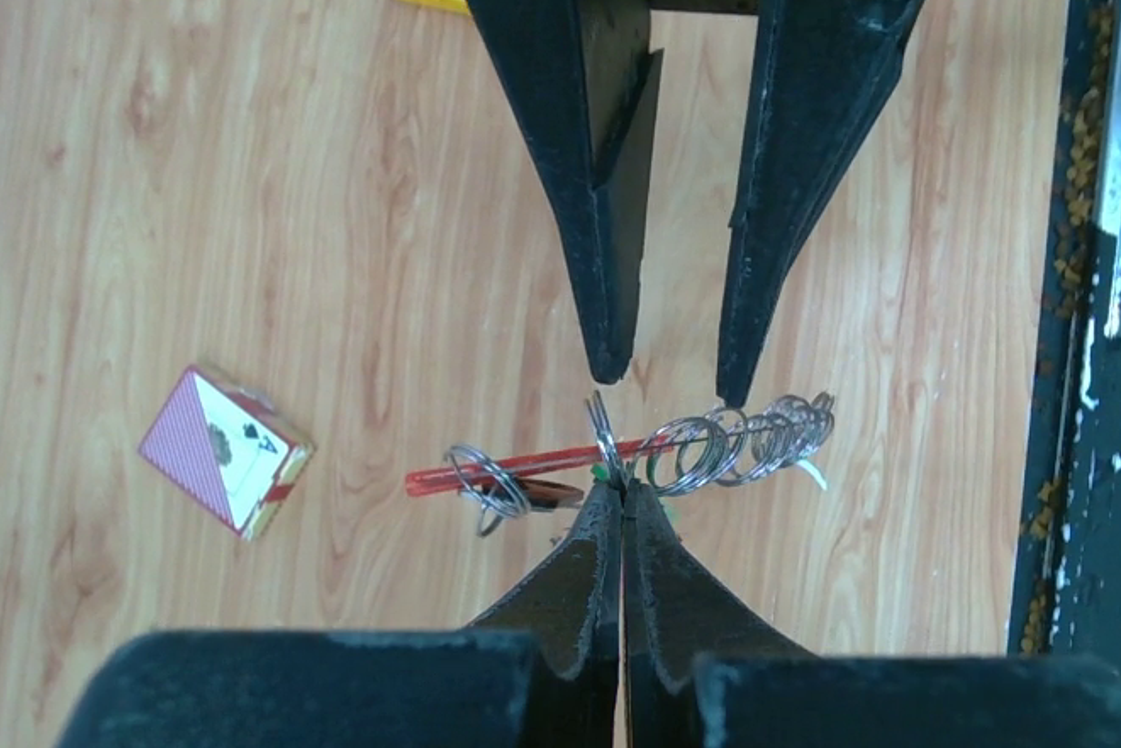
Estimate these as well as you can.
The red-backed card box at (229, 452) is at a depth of 43.1 centimetres.
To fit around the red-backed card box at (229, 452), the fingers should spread 9.4 centimetres.
